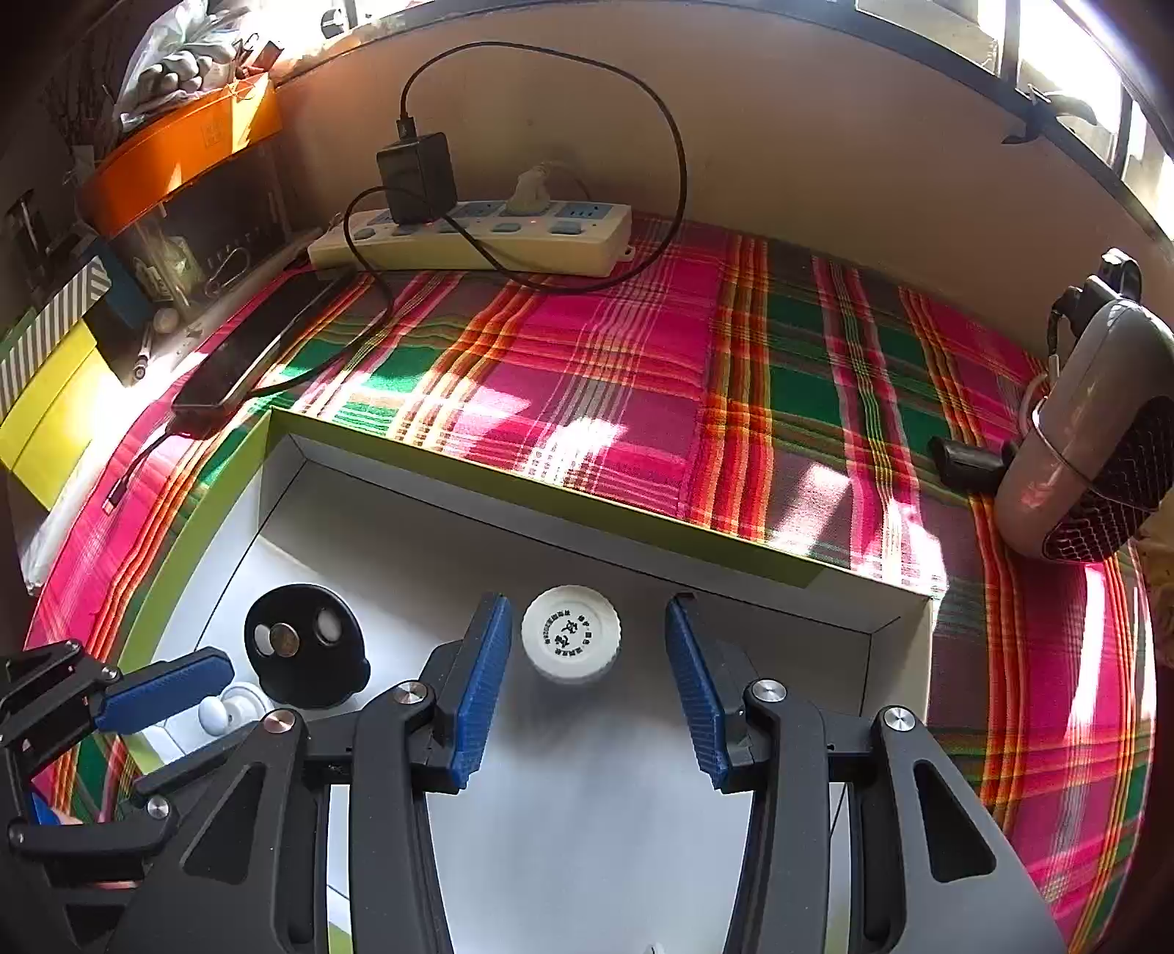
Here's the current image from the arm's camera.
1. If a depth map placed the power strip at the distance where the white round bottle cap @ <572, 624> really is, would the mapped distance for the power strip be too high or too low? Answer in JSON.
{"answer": "too low"}
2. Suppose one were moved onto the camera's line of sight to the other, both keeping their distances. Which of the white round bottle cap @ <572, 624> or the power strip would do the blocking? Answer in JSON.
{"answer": "the white round bottle cap"}
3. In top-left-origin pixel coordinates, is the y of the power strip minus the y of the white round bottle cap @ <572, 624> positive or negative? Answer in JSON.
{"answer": "negative"}
